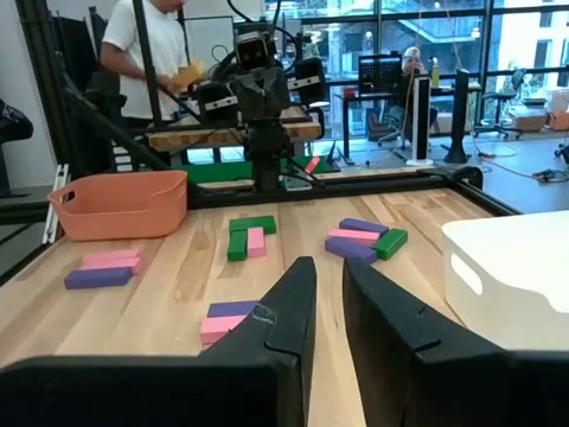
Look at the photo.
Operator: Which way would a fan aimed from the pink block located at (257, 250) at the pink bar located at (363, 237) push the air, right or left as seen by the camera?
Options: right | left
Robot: right
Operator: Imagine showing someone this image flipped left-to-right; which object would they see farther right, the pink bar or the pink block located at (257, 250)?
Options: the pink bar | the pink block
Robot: the pink block
